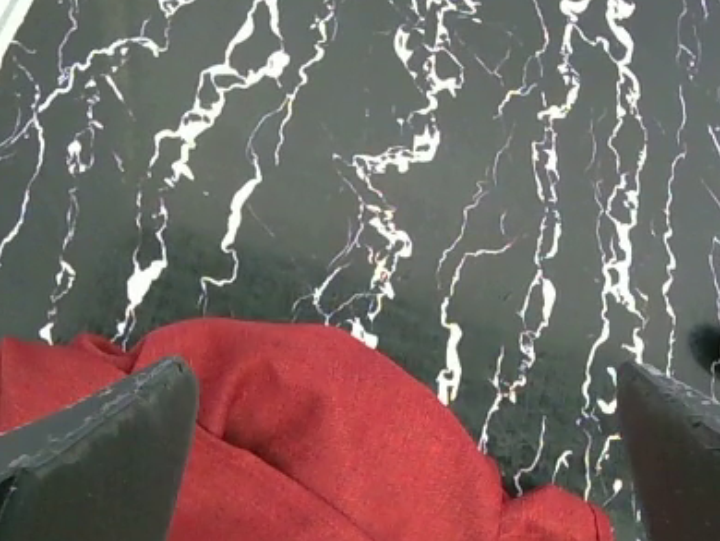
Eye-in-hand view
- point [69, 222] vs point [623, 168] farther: point [623, 168]
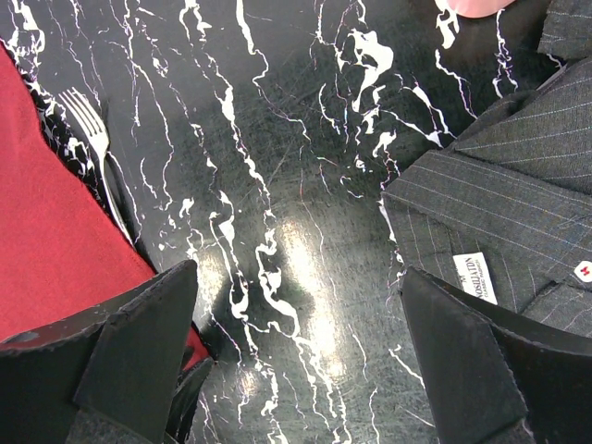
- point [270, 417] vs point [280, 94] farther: point [270, 417]
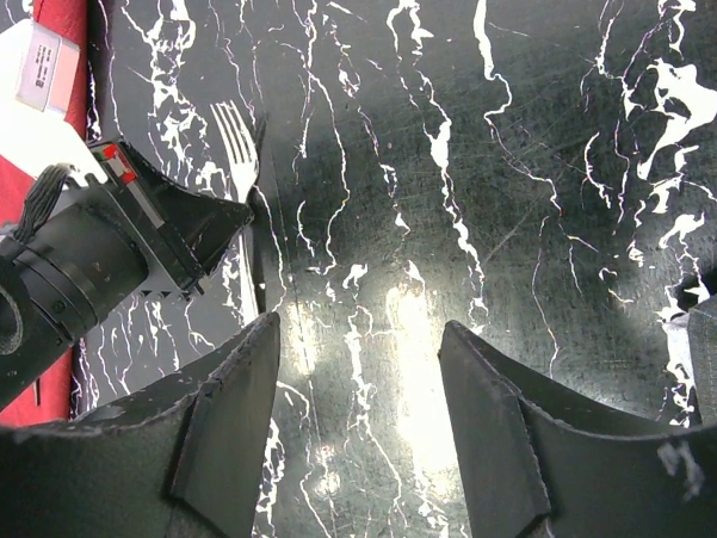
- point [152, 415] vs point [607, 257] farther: point [607, 257]
